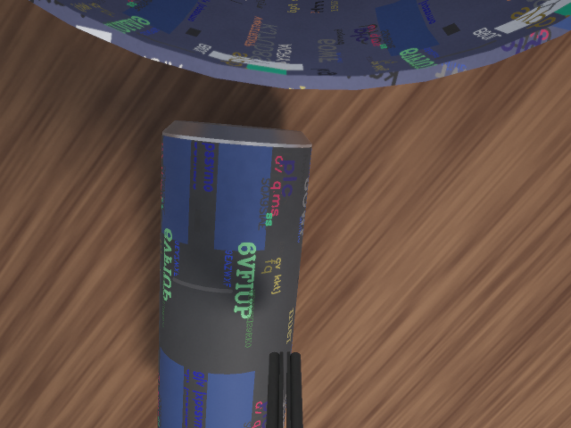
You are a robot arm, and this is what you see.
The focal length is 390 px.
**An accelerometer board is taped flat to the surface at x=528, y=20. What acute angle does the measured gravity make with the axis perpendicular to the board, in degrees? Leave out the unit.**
72

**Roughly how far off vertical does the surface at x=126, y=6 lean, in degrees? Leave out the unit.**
26

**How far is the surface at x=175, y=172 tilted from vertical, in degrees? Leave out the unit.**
46

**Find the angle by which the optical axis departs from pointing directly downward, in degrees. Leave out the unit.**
14

